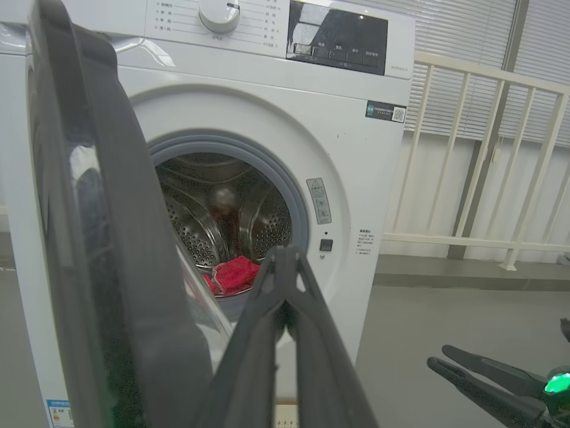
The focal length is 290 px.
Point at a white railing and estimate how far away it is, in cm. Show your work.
Position in the image: (518, 244)
Opposite edges: (521, 251), (553, 83)
Span in pixels = √((553 - 521)² + (251 - 83)²) = 171 px
Physical span ≈ 89.0 cm
Distance from the camera = focal length · physical span / span in pixels = 290 · 89.0 / 171 = 150.9 cm
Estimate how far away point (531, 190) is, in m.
1.56
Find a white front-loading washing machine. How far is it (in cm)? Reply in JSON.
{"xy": [269, 96], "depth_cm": 41.5}
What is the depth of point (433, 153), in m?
1.55
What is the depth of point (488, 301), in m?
1.42
